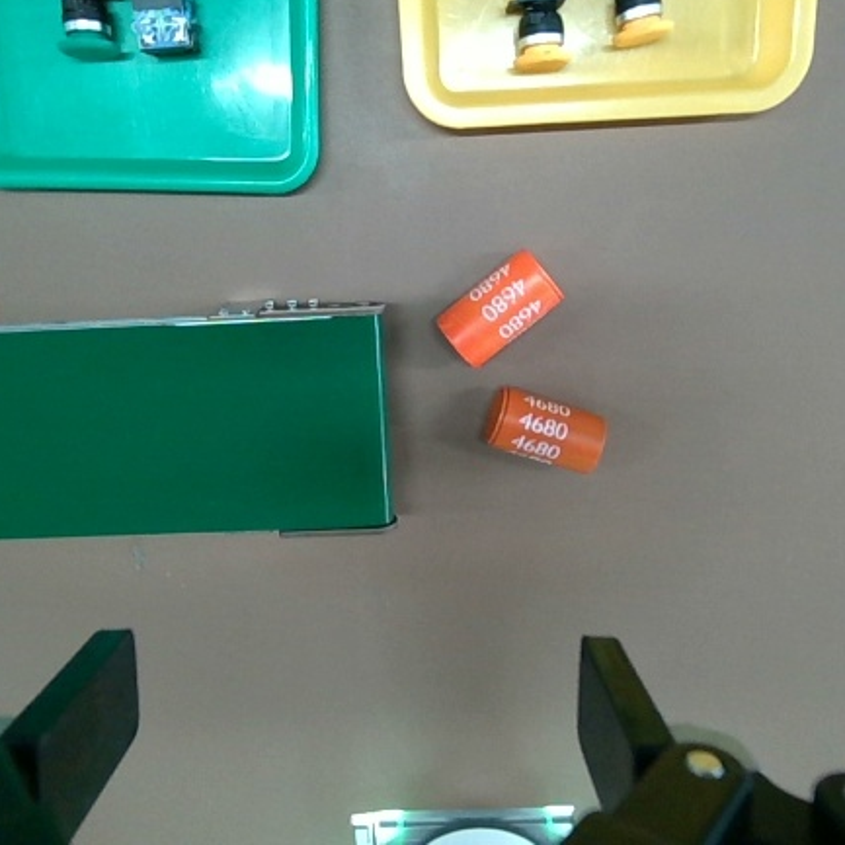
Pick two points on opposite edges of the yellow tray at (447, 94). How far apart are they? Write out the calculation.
Actual size ≈ 26.7 cm
Edges: (401, 19), (814, 19)
Size in pixels = 814 − 401 = 413 px
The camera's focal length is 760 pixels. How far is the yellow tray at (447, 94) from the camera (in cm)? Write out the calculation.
Depth = focal length × actual size ÷ size in pixels = 760 × 26.7 ÷ 413 = 49.1 cm
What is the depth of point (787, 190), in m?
0.530
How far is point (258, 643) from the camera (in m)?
0.629
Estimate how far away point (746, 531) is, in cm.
59.6
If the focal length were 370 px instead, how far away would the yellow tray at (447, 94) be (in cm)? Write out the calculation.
Depth = focal length × actual size ÷ size in pixels = 370 × 26.7 ÷ 413 = 23.9 cm
